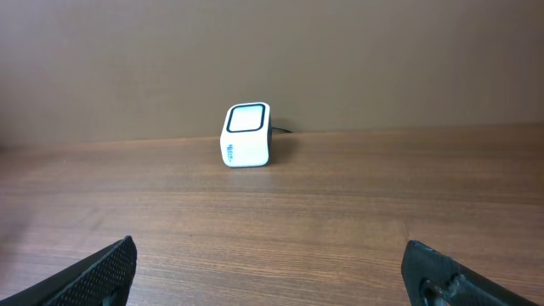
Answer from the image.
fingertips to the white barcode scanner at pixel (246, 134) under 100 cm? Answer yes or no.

yes

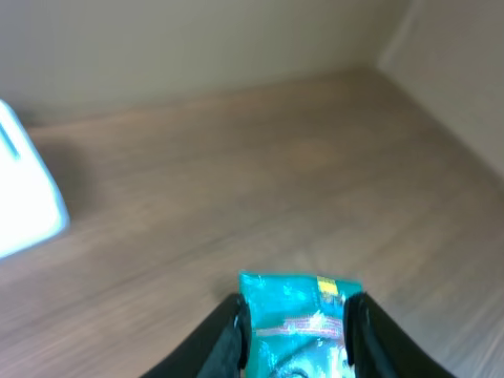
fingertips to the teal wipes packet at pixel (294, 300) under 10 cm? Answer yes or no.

no

